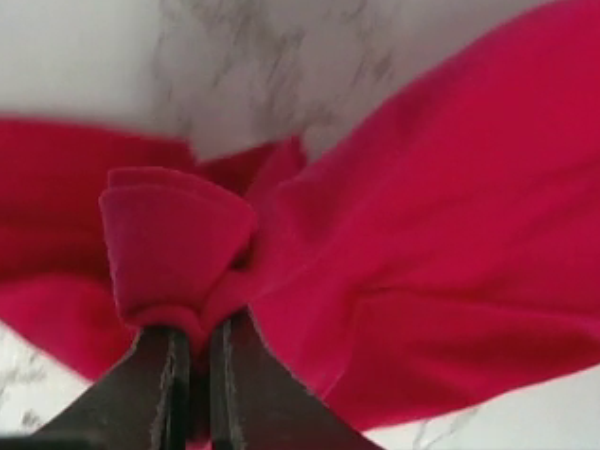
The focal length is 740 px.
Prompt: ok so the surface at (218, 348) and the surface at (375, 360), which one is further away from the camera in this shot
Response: The surface at (375, 360) is deeper.

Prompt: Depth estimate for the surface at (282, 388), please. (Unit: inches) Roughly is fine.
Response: Somewhere near 4 inches.

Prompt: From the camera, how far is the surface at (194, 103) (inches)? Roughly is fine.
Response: It's roughly 11 inches from the lens.

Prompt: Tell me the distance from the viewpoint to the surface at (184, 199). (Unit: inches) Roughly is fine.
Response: Roughly 6 inches from the viewpoint.

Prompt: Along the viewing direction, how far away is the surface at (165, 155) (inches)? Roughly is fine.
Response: I'd say 10 inches.

